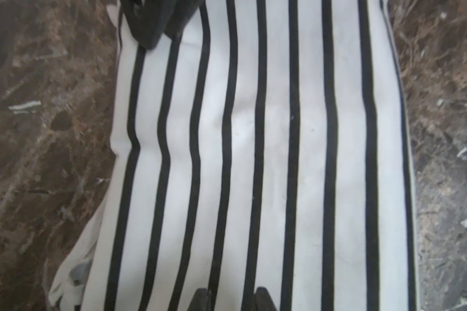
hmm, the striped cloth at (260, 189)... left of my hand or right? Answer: Right
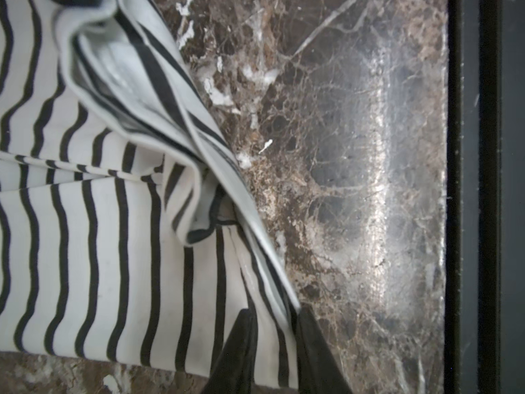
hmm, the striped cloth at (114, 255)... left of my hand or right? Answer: Left
